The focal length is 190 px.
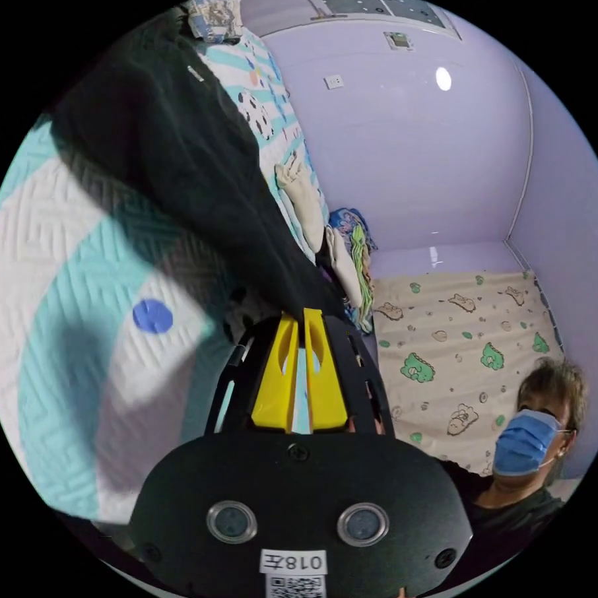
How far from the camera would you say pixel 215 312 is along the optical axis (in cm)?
23.7

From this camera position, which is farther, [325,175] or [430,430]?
[325,175]

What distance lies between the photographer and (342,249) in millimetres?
975

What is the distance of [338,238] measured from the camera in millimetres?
1009

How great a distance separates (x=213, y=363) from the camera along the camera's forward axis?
21.3 cm

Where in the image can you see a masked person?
(532, 435)

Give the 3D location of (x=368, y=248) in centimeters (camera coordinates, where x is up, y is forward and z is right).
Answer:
(59.7, 204.1, 80.8)

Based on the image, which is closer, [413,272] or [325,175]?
[325,175]

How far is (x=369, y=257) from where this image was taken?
2.072m

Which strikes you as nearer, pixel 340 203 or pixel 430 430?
pixel 430 430

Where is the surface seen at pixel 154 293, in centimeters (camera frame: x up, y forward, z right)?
(0.8, 15.2, -14.4)

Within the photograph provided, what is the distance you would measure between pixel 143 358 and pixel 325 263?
0.818 meters

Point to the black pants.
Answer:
(183, 165)

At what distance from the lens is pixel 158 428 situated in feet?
0.379

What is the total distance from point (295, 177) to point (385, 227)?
5.656 ft

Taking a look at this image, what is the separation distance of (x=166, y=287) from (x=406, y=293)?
6.513ft

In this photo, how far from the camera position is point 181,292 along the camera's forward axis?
0.187m

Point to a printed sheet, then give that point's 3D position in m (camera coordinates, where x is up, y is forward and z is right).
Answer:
[460, 357], at (-0.479, 1.170, 1.382)

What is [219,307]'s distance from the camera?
24.6cm

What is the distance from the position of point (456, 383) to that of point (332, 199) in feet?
6.723

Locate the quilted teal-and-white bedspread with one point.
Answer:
(64, 264)
